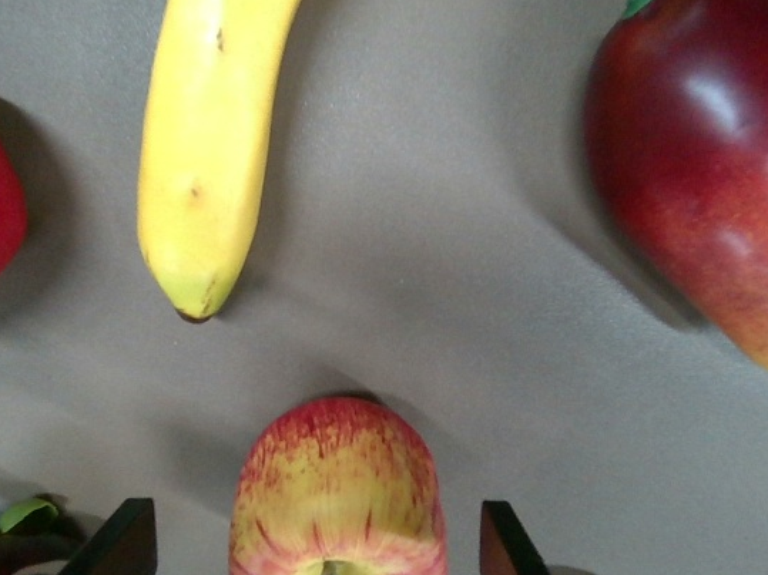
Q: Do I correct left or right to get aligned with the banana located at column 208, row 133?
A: Left
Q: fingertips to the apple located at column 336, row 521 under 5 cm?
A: Yes
